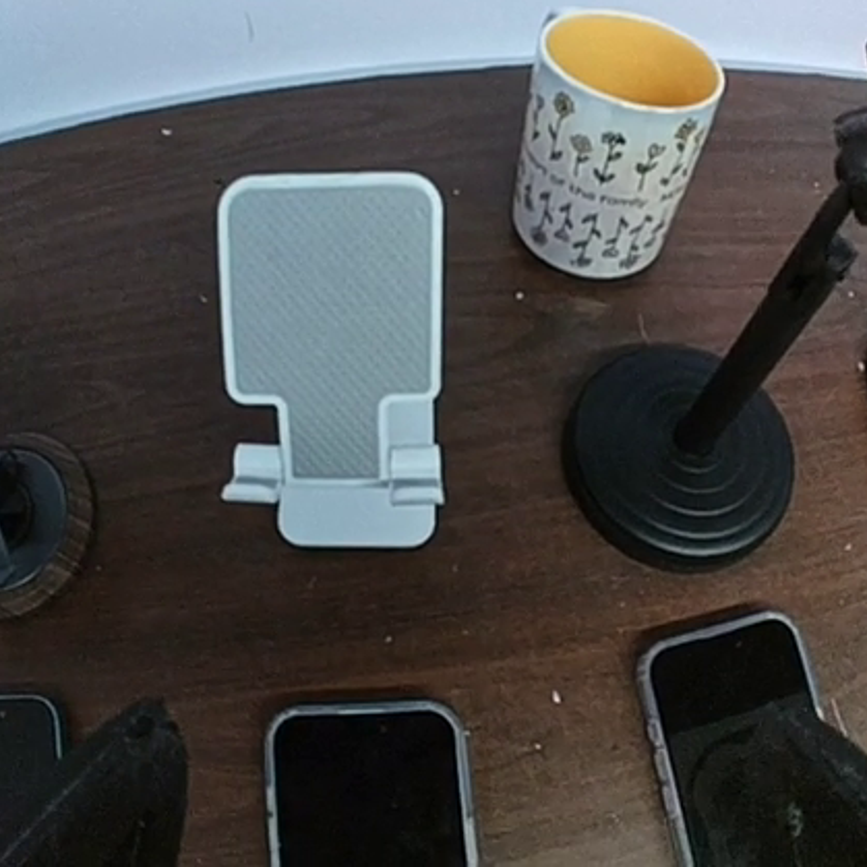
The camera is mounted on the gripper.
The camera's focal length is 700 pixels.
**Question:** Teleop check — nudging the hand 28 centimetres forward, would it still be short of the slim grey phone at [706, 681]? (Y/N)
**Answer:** N

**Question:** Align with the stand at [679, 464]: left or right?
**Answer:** Right

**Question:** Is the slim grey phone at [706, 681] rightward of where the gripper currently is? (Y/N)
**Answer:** Y

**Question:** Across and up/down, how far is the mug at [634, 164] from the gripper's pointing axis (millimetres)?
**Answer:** 74 millimetres to the right, 58 millimetres up

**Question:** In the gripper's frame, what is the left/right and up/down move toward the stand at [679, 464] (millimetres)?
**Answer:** 94 millimetres to the right, 65 millimetres down

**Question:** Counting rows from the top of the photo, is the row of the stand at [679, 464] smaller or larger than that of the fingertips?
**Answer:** Smaller

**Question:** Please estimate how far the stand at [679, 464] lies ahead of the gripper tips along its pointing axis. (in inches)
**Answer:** Around 7.7 inches

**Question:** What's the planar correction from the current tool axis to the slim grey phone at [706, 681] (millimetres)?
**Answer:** 97 millimetres to the right, 125 millimetres down

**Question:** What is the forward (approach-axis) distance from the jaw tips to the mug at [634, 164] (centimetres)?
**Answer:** Around 24.7 centimetres

